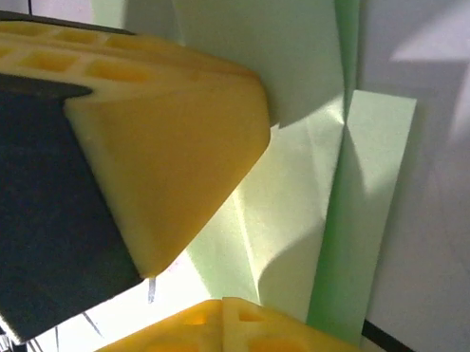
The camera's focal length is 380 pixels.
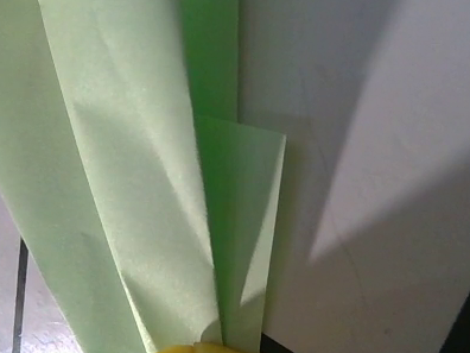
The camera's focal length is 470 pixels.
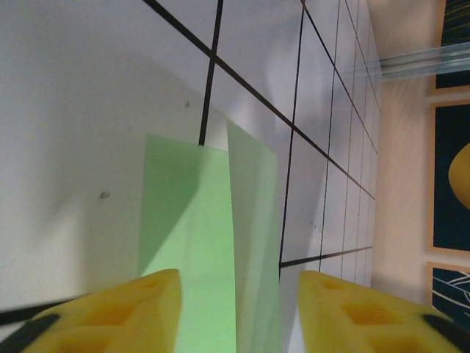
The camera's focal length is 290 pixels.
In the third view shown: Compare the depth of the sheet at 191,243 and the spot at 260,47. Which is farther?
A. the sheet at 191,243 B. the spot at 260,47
B
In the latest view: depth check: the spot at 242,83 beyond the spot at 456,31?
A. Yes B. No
B
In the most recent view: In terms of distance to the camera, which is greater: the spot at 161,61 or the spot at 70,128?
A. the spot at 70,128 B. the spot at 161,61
B
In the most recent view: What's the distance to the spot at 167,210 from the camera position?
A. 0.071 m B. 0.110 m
B
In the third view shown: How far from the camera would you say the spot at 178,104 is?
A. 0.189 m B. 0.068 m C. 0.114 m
C
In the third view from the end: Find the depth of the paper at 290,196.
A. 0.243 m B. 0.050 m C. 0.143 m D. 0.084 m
D
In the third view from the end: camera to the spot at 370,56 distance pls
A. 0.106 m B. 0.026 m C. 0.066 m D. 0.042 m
C
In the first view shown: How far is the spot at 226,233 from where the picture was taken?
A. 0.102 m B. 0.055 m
A
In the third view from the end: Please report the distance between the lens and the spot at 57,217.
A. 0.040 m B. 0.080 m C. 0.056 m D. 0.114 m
C
